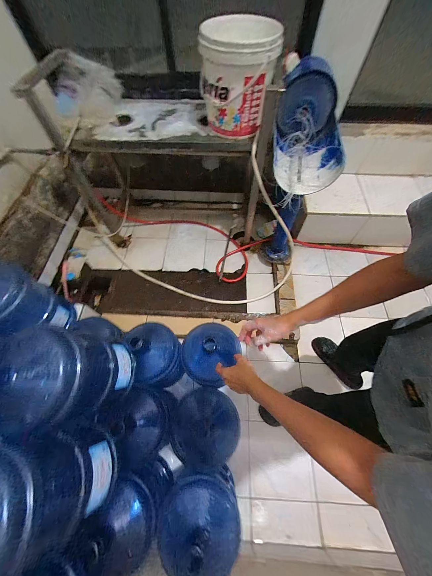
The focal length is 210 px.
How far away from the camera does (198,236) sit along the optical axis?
5.408ft

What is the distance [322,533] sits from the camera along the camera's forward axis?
2.894 ft

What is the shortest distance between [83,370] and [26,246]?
1.055m

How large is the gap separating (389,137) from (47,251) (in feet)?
7.827

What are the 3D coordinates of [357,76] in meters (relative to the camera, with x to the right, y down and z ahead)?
(0.740, -1.103, 1.111)

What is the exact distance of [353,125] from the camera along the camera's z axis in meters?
1.355

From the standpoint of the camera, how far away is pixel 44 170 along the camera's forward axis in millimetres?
1327

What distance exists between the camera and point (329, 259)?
5.126ft

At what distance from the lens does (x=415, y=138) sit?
55.83 inches

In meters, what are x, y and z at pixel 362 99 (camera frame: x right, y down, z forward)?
(0.860, -1.110, 1.253)

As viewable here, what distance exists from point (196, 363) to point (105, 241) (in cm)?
116.1

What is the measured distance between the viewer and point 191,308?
1.351 meters

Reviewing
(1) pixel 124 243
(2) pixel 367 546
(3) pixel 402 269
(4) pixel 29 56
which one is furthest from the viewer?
(1) pixel 124 243

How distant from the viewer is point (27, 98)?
81.8 cm

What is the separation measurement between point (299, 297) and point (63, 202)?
5.597 feet

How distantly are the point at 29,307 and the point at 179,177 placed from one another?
1.118 metres

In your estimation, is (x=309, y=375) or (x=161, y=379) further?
(x=309, y=375)

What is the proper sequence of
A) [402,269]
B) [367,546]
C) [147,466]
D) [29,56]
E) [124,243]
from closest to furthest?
[402,269]
[147,466]
[367,546]
[29,56]
[124,243]

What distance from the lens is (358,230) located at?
1.491m

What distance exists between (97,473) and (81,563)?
8.08 inches

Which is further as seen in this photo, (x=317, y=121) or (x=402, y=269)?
(x=317, y=121)

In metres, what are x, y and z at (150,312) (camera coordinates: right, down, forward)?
(-0.410, 0.152, 1.329)

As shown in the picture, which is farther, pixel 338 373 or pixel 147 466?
pixel 338 373
